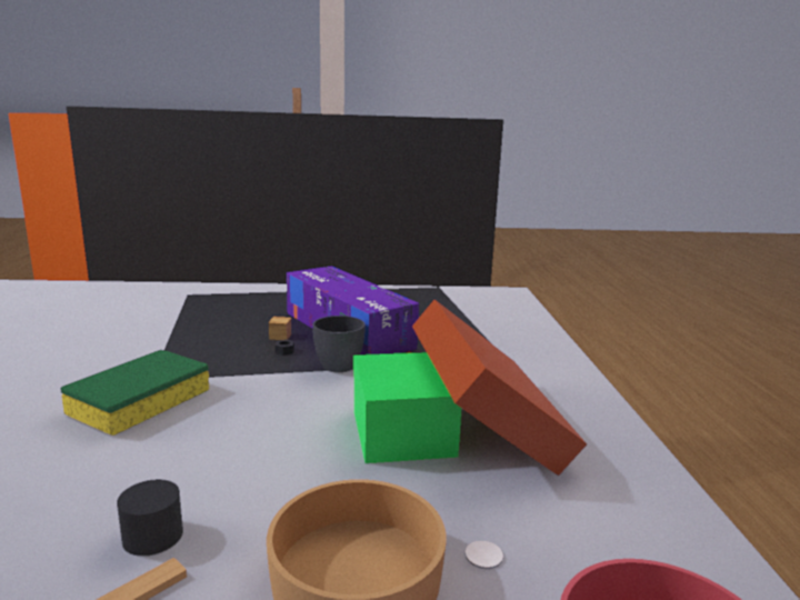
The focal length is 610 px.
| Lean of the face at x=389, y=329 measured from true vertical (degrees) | 0 |
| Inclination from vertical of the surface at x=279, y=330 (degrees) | 0 |
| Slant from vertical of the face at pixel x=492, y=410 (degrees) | 0 |
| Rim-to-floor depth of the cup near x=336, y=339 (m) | 0.042 |
